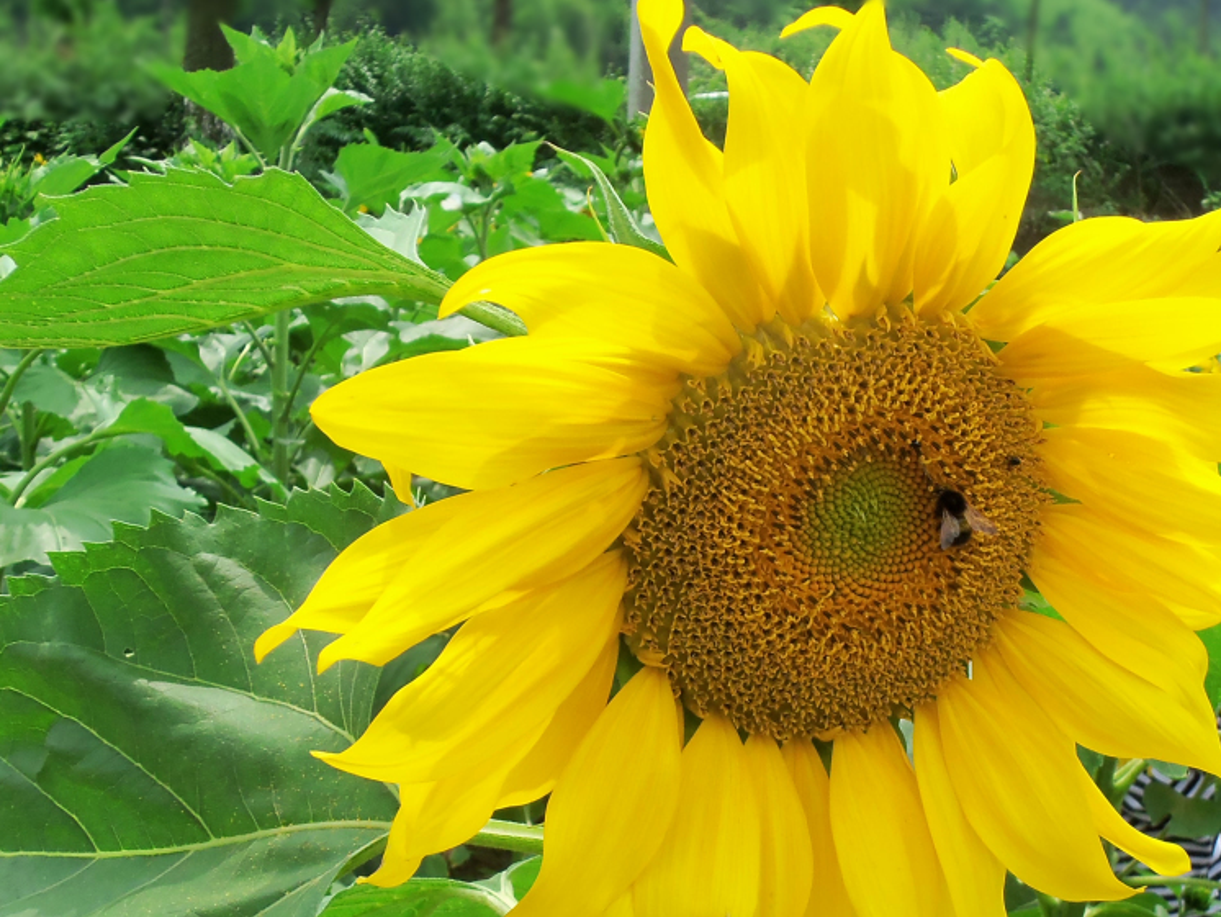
The yellow petal at (x=495, y=410) sits forty-one centimetres from the camera.
In camera coordinates, the sunflower center disk at (x=833, y=523) has a depth of forty-seven centimetres.
The sunflower head at (x=822, y=542) appears at a camera distance of forty-seven centimetres.
The depth of the spot at pixel (x=1107, y=470) is forty-seven centimetres.
Comparing the spot at pixel (x=446, y=716) and the spot at pixel (x=162, y=845), the more distant object is the spot at pixel (x=162, y=845).
The spot at pixel (x=1053, y=496) lies at roughly forty-eight centimetres from the camera.
In the real scene, the yellow petal at (x=495, y=410) and the sunflower center disk at (x=833, y=523) are separated by ten centimetres, point to point.
